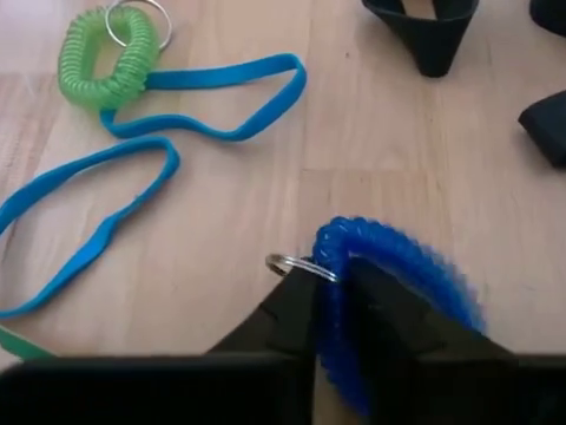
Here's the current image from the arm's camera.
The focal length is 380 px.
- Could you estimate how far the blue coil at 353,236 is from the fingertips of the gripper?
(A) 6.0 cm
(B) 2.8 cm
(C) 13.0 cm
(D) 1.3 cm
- D
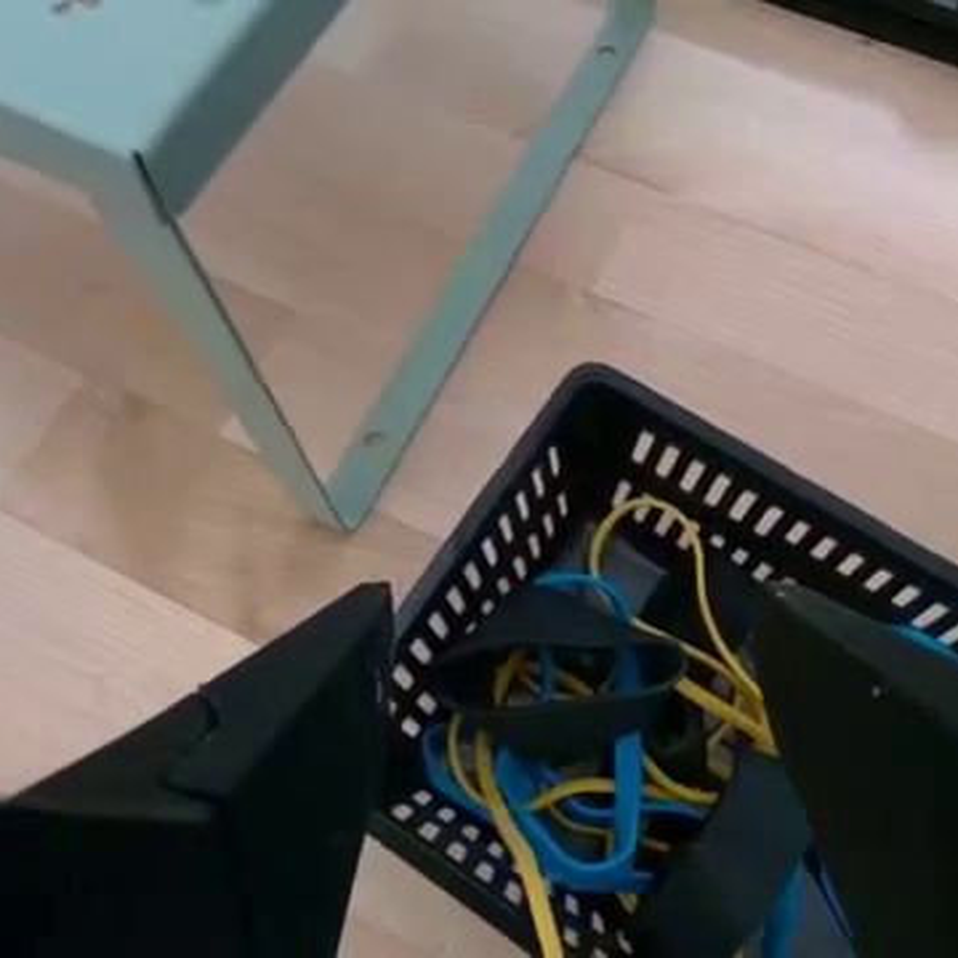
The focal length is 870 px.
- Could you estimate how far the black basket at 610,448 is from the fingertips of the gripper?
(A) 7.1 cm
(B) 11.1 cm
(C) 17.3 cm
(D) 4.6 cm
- B
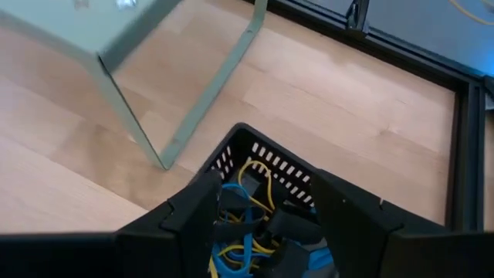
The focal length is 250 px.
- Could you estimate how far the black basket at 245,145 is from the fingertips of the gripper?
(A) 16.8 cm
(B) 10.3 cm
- B
